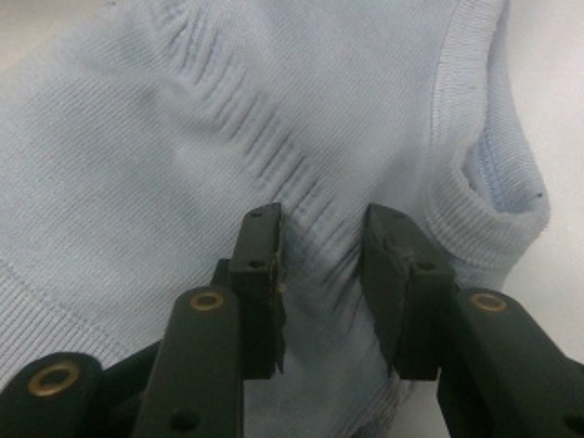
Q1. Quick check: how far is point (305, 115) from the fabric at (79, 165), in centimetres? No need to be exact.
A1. My estimate is 7 cm.

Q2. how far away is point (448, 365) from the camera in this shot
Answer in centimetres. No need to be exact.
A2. 7 cm, roughly.

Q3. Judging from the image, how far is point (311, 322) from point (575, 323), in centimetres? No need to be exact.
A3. 8 cm

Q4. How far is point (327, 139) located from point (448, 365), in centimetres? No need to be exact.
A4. They're about 7 cm apart.

